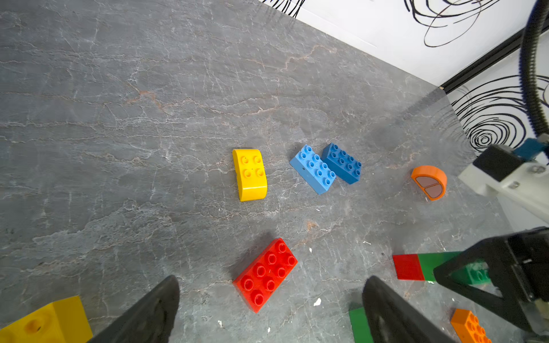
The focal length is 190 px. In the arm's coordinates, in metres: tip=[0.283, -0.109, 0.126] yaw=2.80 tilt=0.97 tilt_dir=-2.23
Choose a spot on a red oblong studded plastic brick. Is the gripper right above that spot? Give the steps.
Red oblong studded plastic brick: pixel (256, 283)
Spot straight below the gripper: (223, 275)
Error right in the image ≈ 0.029 m
Error up in the image ≈ -0.007 m
Image right, in the arm's axes = (cos(yaw), sin(yaw)) = (cos(2.80), sin(2.80)) = (-0.942, 0.335)
Image up, in the arm's axes = (-sin(yaw), cos(yaw)) = (-0.335, -0.942)
Move = error right × image right + error up × image up = 0.029 × (-0.942, 0.335) + (-0.007) × (-0.335, -0.942) = (-0.025, 0.016) m
New position = tip + move = (0.283, -0.109) + (-0.025, 0.016) = (0.258, -0.093) m
Distance to move = √((-0.025)² + 0.016²) = 0.030 m
Lined up (within 0.02 m)? 0.030 ≥ 0.02, so no
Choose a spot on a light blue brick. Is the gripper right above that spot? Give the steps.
Light blue brick: pixel (307, 163)
Spot straight below the gripper: (223, 275)
Error right in the image ≈ 0.099 m
Error up in the image ≈ 0.131 m
Image right, in the arm's axes = (cos(yaw), sin(yaw)) = (cos(2.80), sin(2.80)) = (-0.942, 0.335)
Image up, in the arm's axes = (-sin(yaw), cos(yaw)) = (-0.335, -0.942)
Move = error right × image right + error up × image up = 0.099 × (-0.942, 0.335) + 0.131 × (-0.335, -0.942) = (-0.137, -0.090) m
New position = tip + move = (0.283, -0.109) + (-0.137, -0.090) = (0.146, -0.199) m
Distance to move = √((-0.137)² + (-0.090)²) = 0.164 m
Lined up (within 0.02 m)? 0.164 ≥ 0.02, so no
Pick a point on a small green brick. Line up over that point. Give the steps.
Small green brick: pixel (357, 315)
Spot straight below the gripper: (223, 275)
Error right in the image ≈ 0.159 m
Error up in the image ≈ -0.041 m
Image right, in the arm's axes = (cos(yaw), sin(yaw)) = (cos(2.80), sin(2.80)) = (-0.942, 0.335)
Image up, in the arm's axes = (-sin(yaw), cos(yaw)) = (-0.335, -0.942)
Move = error right × image right + error up × image up = 0.159 × (-0.942, 0.335) + (-0.041) × (-0.335, -0.942) = (-0.136, 0.092) m
New position = tip + move = (0.283, -0.109) + (-0.136, 0.092) = (0.147, -0.017) m
Distance to move = √((-0.136)² + 0.092²) = 0.164 m
Lined up already (within 0.02 m)? 0.164 ≥ 0.02, so no
